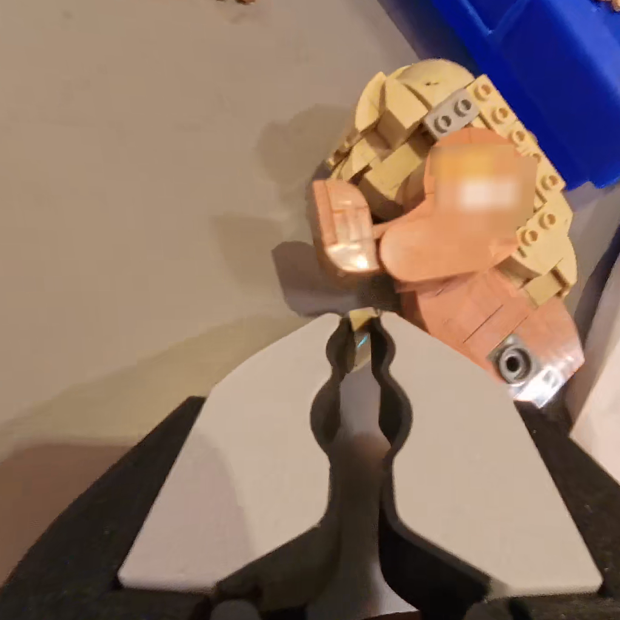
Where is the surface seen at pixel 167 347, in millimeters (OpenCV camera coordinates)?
(-39, 12, 144)

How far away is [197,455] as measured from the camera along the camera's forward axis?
83mm

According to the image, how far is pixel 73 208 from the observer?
0.500ft

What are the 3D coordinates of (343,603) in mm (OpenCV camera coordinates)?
(10, 83, 129)

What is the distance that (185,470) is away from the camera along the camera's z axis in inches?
3.13

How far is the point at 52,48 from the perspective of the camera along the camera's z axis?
16.8cm

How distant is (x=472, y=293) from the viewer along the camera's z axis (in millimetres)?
142

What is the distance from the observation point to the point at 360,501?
13.9 centimetres

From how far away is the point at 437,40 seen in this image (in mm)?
207

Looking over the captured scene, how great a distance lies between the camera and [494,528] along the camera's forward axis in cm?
6.5

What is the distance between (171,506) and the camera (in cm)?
7.3

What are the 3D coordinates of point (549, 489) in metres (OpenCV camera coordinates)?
(0.038, 0.029, 0.071)
